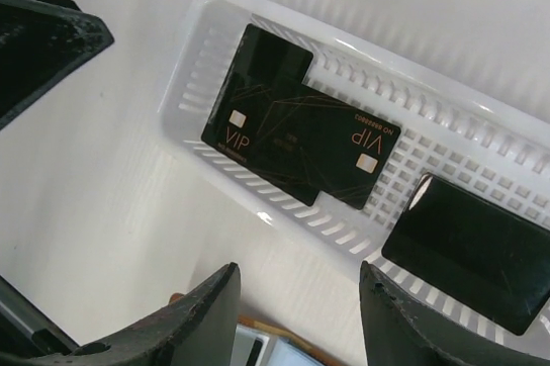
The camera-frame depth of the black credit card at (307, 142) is 25.1 centimeters.
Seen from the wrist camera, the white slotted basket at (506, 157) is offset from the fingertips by 10.9 centimeters right.
